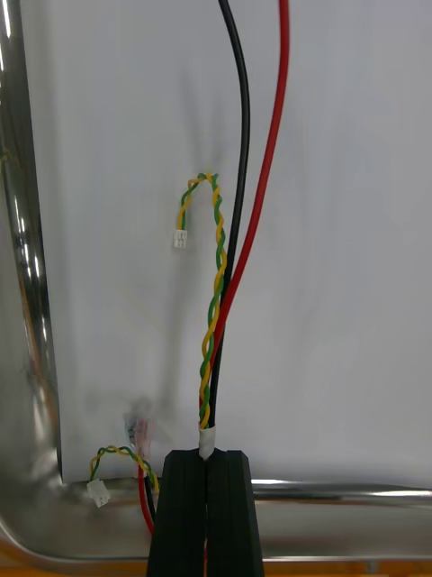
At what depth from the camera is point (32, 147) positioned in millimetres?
110

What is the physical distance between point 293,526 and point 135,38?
0.623 feet

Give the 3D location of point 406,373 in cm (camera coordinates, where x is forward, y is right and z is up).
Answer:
(14.5, 8.1, -3.5)

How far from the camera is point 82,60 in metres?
0.10

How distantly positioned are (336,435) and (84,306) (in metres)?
0.12

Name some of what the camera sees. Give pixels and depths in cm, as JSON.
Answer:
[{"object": "white plug", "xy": [181, 239], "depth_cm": 12.0}]

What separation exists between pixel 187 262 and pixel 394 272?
0.247 feet

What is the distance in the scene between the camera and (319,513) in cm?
15.6

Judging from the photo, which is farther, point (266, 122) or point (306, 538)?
point (306, 538)

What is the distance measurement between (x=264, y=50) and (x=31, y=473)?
0.17 metres

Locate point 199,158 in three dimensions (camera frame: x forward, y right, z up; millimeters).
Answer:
(112, -3, 41)

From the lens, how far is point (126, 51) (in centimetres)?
10.1

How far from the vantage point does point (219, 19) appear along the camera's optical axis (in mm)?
99

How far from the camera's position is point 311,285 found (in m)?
0.13

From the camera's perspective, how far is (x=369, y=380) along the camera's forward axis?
146 mm

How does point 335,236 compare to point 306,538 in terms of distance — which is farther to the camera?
point 306,538

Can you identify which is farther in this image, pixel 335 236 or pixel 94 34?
pixel 335 236

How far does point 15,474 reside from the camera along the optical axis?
13.7cm
